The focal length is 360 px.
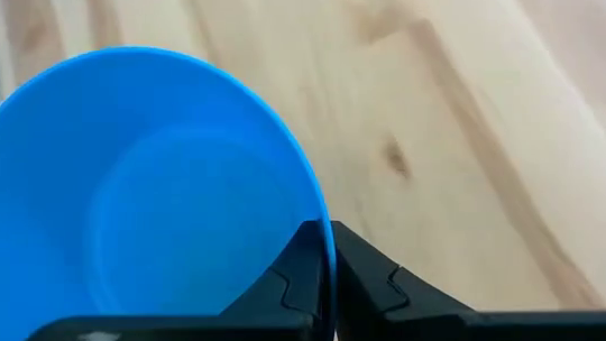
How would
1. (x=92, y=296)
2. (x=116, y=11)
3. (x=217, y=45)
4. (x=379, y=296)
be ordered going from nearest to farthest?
(x=379, y=296) < (x=92, y=296) < (x=217, y=45) < (x=116, y=11)

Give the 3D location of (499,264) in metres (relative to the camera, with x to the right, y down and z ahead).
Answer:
(0.090, 0.043, 0.167)

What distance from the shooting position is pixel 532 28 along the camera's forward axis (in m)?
0.19

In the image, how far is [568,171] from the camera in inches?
6.75

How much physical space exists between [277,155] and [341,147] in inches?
3.01

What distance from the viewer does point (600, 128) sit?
173 mm

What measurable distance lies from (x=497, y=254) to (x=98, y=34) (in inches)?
10.98

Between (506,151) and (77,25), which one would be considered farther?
(77,25)

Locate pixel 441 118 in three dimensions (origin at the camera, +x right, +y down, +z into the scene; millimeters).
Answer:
(71, -27, 189)

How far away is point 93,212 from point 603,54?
24.1cm

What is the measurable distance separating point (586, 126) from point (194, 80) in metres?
0.18

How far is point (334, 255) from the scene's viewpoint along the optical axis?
0.289ft

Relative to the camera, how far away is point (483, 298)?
165mm

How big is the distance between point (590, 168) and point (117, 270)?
0.689ft

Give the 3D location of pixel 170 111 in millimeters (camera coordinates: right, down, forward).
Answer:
(-46, -20, 126)

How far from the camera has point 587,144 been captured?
17.3cm

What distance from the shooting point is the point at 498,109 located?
18.5 centimetres

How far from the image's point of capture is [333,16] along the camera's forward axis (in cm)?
21.6

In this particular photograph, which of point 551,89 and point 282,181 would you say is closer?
point 282,181

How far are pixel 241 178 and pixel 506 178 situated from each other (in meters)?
0.13

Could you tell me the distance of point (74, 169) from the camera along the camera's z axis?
5.03 inches

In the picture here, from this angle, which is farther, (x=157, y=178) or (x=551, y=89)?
(x=551, y=89)

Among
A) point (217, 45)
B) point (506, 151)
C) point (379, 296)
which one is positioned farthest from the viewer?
point (217, 45)
